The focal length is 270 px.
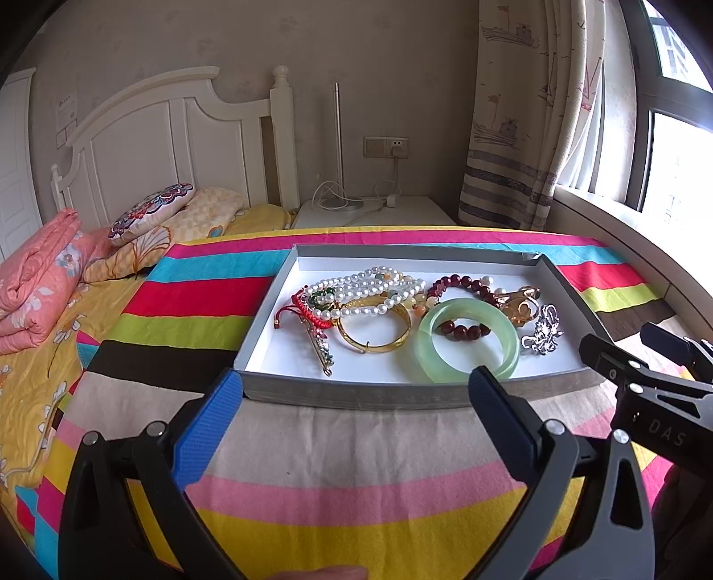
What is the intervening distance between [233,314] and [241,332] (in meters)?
0.031

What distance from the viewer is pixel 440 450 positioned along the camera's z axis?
0.140 metres

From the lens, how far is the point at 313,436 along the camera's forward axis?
152 mm

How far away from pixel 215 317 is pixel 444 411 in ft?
0.722

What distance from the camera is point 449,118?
0.898m

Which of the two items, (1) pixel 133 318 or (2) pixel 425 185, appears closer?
(1) pixel 133 318

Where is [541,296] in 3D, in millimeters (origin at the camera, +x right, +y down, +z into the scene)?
(206, 4, 255)

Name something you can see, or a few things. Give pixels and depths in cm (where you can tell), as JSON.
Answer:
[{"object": "gold bangle", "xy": [374, 330]}, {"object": "shallow grey box", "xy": [357, 397], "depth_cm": 15.8}, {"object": "white nightstand", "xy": [379, 212], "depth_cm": 89.8}, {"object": "silver brooch", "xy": [544, 333], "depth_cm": 19.8}, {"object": "folded pink quilt", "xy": [36, 277]}, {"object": "curtain", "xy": [513, 134], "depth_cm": 63.2}]

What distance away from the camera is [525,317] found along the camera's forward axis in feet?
0.699

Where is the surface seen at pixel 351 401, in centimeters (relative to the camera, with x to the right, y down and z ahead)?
(-0.2, 6.7, 16.1)

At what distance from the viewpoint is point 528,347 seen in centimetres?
19.4

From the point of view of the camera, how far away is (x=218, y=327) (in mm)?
234

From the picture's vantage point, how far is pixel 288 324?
0.229m

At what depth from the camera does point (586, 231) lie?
456mm

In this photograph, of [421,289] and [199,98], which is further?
[199,98]

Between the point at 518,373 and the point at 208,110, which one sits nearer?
the point at 518,373

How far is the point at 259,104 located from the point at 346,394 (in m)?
1.062

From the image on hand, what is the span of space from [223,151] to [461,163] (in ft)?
3.214
